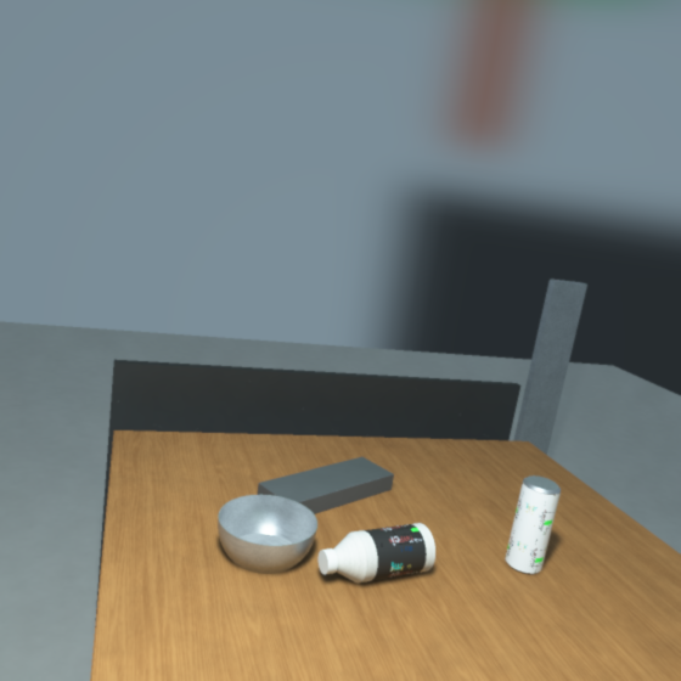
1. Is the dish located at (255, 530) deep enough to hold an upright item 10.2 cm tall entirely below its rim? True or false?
False
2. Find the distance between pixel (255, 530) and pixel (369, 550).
18.8 cm
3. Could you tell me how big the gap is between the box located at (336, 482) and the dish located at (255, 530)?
2.7 cm
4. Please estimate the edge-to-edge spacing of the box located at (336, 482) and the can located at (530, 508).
23.7 cm
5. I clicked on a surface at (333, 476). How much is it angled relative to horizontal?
0 deg
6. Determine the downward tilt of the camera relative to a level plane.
13 deg
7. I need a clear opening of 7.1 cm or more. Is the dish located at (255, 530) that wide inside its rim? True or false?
True
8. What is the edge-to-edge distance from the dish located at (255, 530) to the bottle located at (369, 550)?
1.7 cm
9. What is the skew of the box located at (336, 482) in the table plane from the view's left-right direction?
43 deg
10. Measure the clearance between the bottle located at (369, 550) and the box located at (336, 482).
12.3 cm
